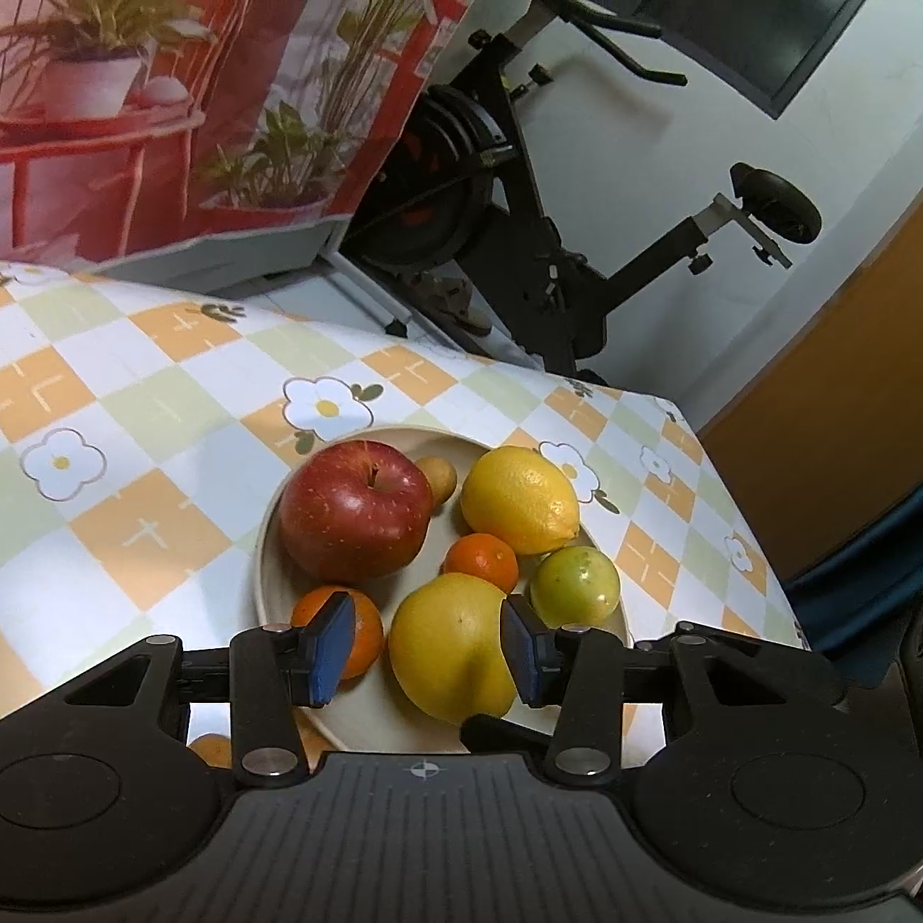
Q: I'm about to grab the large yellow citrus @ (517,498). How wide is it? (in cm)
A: 6.5 cm
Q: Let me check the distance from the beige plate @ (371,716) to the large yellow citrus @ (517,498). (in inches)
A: 4.9 in
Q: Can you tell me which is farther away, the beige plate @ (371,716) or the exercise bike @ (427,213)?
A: The exercise bike
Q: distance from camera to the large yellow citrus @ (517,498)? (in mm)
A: 255 mm
